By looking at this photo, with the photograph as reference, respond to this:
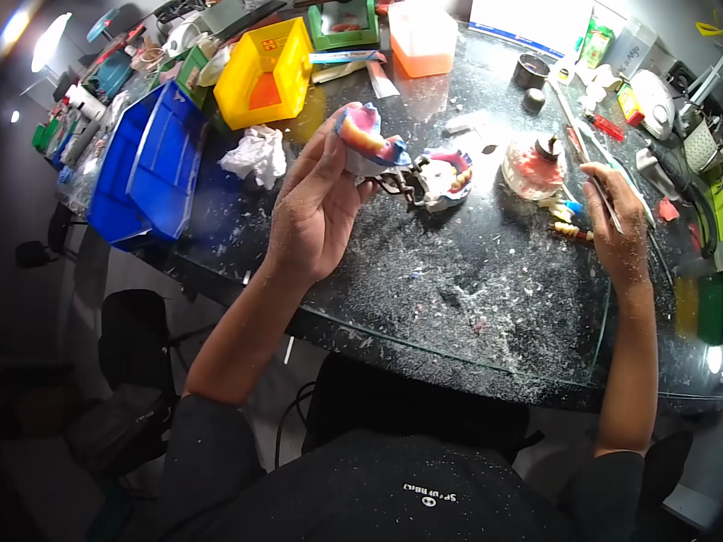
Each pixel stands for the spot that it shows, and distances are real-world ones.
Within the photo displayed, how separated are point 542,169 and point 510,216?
0.067 meters

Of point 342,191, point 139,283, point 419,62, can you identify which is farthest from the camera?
point 139,283

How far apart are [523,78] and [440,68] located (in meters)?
0.125

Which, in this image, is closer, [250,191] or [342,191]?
[342,191]

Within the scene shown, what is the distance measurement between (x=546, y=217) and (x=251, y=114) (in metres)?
0.388

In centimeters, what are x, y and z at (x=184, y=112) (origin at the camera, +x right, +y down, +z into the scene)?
(-26.4, -22.9, 29.7)

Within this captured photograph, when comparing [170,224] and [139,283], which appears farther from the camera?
[139,283]

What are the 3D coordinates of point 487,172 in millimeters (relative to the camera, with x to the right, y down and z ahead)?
(146, -114, 284)

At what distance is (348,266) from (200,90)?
43.0 centimetres

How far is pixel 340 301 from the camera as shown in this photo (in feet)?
0.937

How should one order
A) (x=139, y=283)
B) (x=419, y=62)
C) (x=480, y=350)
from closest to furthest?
(x=480, y=350)
(x=419, y=62)
(x=139, y=283)

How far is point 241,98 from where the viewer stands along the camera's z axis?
317 mm

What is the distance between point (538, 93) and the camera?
26.3cm

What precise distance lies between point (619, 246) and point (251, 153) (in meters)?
0.420

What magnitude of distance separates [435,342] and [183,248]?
0.341 meters

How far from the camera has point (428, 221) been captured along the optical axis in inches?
11.19

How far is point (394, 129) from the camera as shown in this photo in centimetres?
30.8

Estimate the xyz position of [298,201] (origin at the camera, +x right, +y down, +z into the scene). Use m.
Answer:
(-0.042, -0.045, 0.176)

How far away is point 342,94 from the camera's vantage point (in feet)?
1.091

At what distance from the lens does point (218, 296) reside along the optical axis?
1.040 feet

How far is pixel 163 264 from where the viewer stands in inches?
13.12

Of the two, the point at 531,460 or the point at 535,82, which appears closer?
the point at 535,82

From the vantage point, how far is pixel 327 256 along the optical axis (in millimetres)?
227
